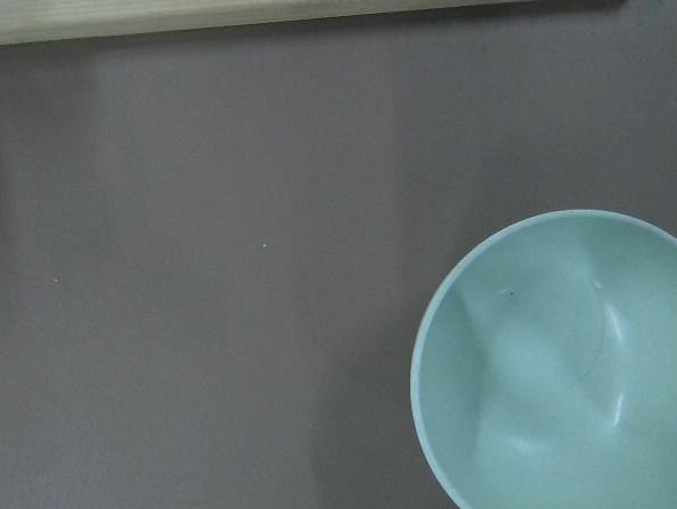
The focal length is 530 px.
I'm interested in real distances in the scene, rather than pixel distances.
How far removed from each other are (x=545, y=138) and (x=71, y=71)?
0.228 m

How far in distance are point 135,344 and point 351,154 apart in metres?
0.136

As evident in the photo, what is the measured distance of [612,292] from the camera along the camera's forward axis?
24.7cm

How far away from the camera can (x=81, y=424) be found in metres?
0.247

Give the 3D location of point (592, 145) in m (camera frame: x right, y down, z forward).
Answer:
(0.124, -0.054, 0.263)

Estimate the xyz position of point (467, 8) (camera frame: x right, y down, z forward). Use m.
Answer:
(0.063, -0.119, 0.259)

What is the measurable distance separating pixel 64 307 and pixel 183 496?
0.105 meters

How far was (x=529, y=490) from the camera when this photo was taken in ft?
0.767

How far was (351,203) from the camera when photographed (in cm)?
25.5

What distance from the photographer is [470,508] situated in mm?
204

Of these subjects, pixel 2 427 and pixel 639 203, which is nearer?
pixel 2 427

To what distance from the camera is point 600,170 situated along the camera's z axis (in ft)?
0.864

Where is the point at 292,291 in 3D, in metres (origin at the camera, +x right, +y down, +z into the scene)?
(-0.022, 0.018, 0.253)

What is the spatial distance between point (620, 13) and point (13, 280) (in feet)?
1.047

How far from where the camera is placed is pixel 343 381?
0.255 m

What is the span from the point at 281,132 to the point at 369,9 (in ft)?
0.227

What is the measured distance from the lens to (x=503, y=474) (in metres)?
0.239

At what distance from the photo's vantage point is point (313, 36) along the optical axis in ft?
0.833

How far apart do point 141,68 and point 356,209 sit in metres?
0.121
